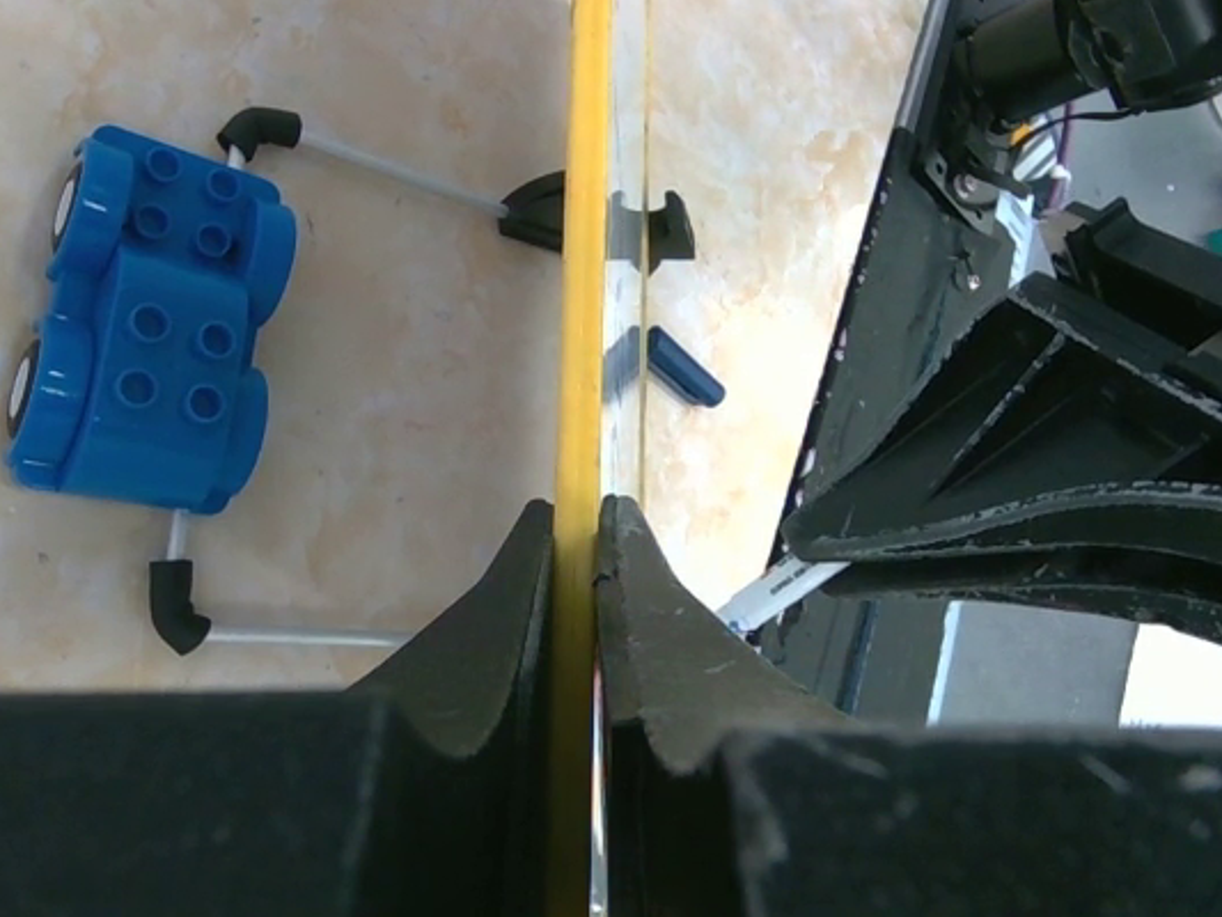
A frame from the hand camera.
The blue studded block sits 234 mm from the camera.
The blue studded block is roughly 51 mm across.
